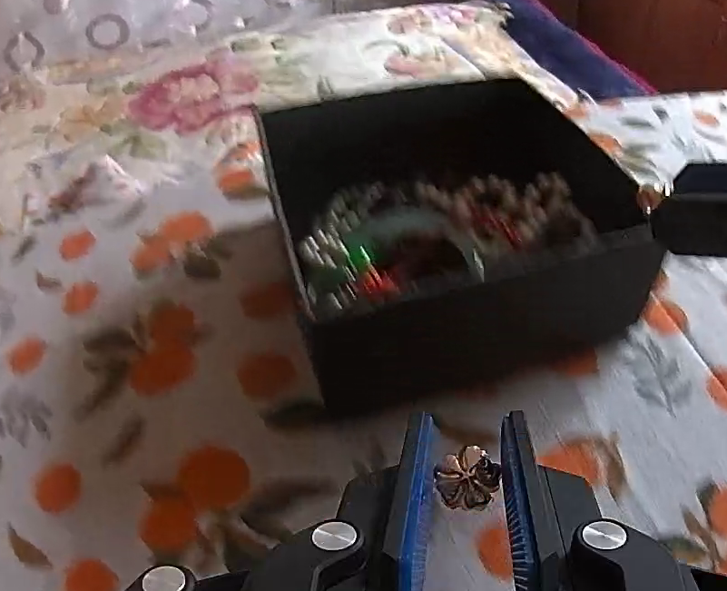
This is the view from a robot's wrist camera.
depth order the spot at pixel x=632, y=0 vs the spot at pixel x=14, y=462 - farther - the spot at pixel x=632, y=0
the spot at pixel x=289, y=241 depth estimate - 16.9 centimetres
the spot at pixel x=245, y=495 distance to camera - 17.2 centimetres
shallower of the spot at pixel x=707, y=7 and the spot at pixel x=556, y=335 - the spot at pixel x=556, y=335
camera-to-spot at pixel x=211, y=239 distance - 26.4 centimetres
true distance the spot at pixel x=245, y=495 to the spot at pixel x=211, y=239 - 13.4 centimetres
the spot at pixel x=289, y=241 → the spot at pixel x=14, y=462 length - 14.3 centimetres
